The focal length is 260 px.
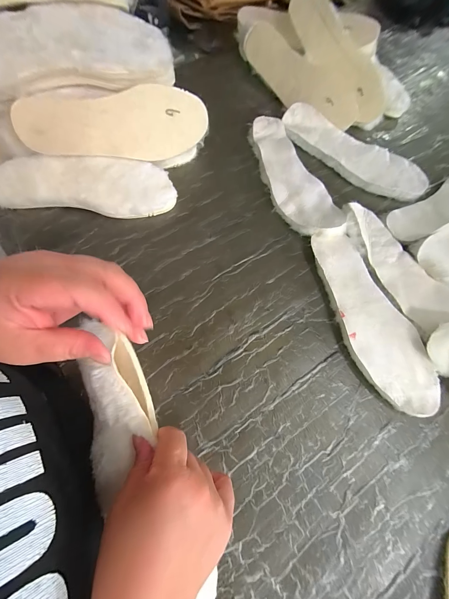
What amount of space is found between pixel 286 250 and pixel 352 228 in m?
0.101

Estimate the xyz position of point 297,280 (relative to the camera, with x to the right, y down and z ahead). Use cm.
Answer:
(11.0, -2.8, 38.7)

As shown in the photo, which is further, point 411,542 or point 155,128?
point 155,128

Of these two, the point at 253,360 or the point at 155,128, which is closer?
the point at 253,360

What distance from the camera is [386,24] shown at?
2.076 feet

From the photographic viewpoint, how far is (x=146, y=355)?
0.328 meters

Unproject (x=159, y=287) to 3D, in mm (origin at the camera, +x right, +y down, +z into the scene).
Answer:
(-94, -17, 370)

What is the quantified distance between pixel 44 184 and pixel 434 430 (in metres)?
0.625

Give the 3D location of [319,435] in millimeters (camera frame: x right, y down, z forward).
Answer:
(115, 164, 309)

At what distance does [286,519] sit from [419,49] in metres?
0.971

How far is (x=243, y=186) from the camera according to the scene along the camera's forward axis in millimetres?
448

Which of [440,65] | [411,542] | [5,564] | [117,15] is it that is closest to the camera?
[5,564]

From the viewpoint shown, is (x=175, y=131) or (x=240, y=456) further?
(x=175, y=131)

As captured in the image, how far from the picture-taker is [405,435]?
0.312m

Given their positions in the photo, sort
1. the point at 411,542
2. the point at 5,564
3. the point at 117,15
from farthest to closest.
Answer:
the point at 117,15, the point at 411,542, the point at 5,564

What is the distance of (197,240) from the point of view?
0.398 metres

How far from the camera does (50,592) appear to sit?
143 mm

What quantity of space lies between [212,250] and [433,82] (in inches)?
25.60

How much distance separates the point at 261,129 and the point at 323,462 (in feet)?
1.747

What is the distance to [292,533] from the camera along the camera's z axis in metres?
0.270

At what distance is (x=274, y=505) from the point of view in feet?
0.916

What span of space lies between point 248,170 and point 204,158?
0.084 meters

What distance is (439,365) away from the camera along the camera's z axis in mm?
329
